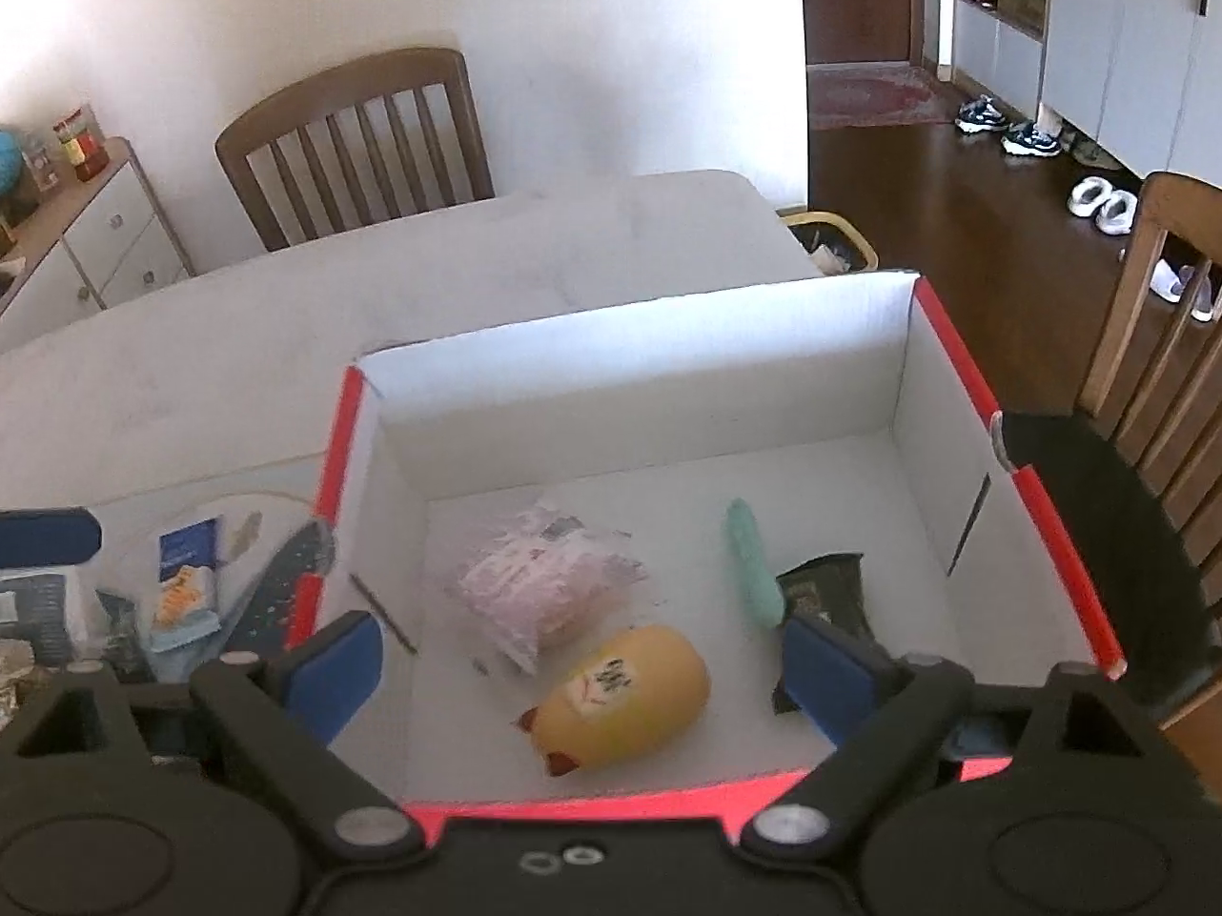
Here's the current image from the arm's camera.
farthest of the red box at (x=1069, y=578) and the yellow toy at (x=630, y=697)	The yellow toy
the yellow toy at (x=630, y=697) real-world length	2.9 inches
